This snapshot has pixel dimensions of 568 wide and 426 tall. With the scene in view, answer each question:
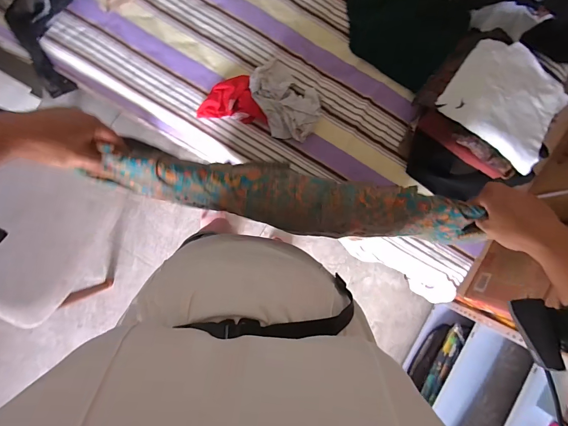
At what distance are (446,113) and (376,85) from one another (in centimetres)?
25.2

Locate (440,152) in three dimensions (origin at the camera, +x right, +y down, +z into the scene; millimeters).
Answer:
(498, -196, 1001)

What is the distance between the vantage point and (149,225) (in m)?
1.319

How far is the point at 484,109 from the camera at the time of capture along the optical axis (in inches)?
30.83

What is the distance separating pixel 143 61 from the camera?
934 mm

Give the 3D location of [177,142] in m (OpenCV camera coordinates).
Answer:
(-0.374, -0.251, 1.097)

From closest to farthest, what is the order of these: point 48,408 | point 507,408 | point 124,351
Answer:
point 48,408, point 124,351, point 507,408

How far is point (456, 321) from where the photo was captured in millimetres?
1198

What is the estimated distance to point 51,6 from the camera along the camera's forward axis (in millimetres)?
893

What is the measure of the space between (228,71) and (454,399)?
4.093 feet

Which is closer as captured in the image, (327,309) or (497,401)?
(327,309)

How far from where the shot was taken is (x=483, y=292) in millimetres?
1034

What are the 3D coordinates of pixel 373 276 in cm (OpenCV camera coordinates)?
(38.5, 26.9, 137.8)

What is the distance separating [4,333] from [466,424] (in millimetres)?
1659

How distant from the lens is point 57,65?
1.019 metres

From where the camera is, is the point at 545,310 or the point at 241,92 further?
the point at 241,92

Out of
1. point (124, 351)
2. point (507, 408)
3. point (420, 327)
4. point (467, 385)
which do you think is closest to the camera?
point (124, 351)

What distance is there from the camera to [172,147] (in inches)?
51.58

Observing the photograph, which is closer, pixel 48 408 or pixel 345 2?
pixel 48 408

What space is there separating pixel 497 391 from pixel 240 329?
38.92 inches

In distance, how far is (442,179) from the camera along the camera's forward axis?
101.9 cm

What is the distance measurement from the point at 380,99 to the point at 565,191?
0.639 meters

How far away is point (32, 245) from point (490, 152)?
1.209 meters
